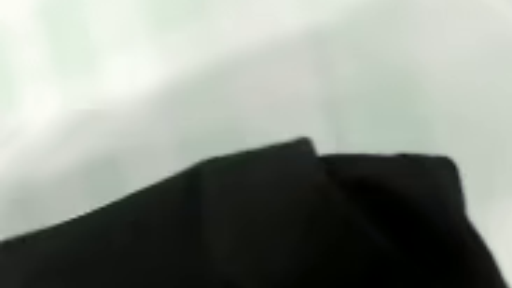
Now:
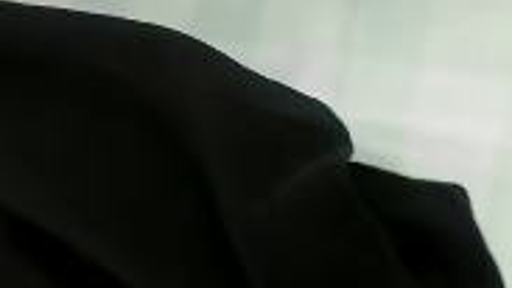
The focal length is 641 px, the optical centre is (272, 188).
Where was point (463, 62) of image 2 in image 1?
out of view
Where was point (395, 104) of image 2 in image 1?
out of view
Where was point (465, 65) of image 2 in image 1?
out of view
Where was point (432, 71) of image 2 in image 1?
out of view
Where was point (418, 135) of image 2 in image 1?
out of view
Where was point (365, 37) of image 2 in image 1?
out of view
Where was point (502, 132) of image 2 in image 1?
out of view
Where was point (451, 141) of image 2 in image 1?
out of view
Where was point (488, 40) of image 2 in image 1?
out of view
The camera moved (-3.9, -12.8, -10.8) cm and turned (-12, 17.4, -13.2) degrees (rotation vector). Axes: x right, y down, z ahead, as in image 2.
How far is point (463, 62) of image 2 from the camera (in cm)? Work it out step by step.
In image 1: out of view, so can't triangulate
Depth ≈ 26.9 cm
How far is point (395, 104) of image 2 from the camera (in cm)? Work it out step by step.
In image 1: out of view, so can't triangulate
Depth ≈ 28.3 cm
